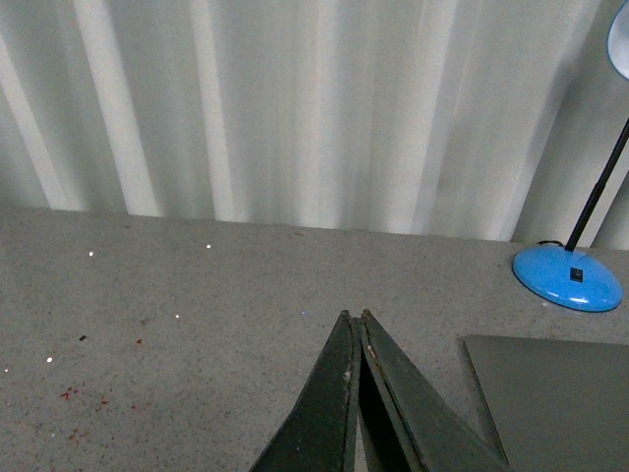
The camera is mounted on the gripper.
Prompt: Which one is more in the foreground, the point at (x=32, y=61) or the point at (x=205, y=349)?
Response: Pretty sure it's the point at (x=205, y=349).

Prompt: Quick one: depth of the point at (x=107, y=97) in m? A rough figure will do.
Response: The depth is 0.56 m.

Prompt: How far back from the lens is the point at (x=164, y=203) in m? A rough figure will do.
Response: About 0.66 m.

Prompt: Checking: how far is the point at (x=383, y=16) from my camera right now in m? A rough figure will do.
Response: That's 0.50 m.

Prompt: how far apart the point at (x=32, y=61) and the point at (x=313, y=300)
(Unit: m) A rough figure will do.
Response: Estimated: 0.52 m.

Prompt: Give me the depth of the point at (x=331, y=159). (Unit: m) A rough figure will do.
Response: Approximately 0.59 m.

